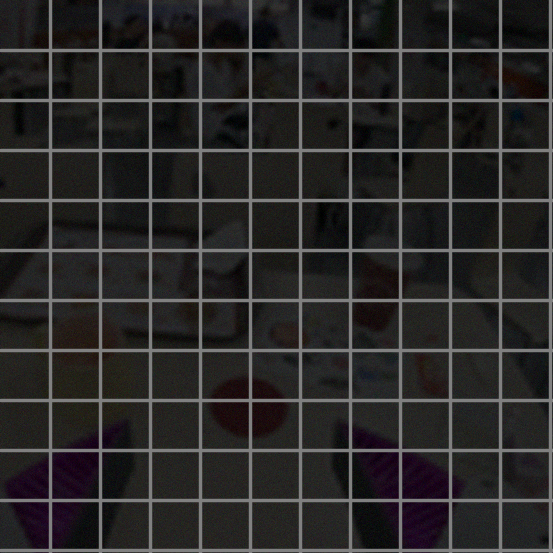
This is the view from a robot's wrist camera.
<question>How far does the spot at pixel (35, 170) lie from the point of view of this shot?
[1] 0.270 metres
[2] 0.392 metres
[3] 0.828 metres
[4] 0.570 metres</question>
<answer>[3]</answer>
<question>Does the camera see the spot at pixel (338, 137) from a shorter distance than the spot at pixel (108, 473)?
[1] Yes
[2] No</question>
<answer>[2]</answer>
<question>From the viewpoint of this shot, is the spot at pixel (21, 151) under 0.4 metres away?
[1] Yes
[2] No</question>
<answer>[2]</answer>
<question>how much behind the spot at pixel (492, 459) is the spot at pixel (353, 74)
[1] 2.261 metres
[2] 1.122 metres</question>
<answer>[1]</answer>
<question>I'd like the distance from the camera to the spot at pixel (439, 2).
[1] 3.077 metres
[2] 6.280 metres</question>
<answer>[2]</answer>
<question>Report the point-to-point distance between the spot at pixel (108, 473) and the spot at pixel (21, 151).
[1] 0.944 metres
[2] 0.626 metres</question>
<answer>[1]</answer>
